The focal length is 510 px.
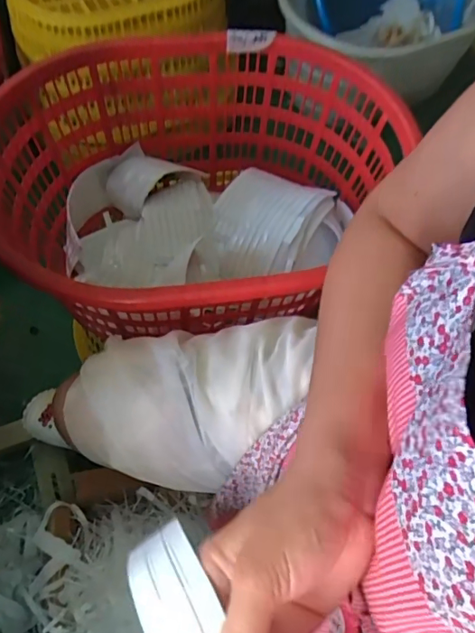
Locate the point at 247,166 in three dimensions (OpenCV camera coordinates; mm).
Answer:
(20, -296, 997)

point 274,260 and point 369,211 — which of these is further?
point 274,260

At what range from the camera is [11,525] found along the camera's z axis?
3.189 ft

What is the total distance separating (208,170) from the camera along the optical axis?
101.0 cm

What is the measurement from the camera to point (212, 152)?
0.98m

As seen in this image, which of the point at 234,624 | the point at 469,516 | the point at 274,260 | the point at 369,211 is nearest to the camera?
the point at 469,516

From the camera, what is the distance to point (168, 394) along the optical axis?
0.52m

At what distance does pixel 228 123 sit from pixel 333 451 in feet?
2.60

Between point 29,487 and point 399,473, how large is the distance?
3.259 feet

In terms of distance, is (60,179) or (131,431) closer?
(131,431)

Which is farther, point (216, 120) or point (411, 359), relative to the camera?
point (216, 120)

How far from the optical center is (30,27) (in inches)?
45.23

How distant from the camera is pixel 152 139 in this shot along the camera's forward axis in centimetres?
94.5

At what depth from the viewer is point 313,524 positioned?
252mm

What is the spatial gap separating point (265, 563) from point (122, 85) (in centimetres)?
82.6

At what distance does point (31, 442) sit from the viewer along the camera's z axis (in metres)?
1.02

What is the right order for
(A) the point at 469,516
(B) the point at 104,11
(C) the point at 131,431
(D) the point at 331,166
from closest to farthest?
1. (A) the point at 469,516
2. (C) the point at 131,431
3. (D) the point at 331,166
4. (B) the point at 104,11

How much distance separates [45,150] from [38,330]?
488 mm

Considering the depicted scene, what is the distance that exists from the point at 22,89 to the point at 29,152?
93 mm

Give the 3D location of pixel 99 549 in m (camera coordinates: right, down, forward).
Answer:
(-0.231, 0.391, 0.843)

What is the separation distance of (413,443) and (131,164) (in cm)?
85.5

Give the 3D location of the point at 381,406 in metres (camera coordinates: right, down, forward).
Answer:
(0.088, 0.055, 0.311)

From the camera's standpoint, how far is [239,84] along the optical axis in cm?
88.3
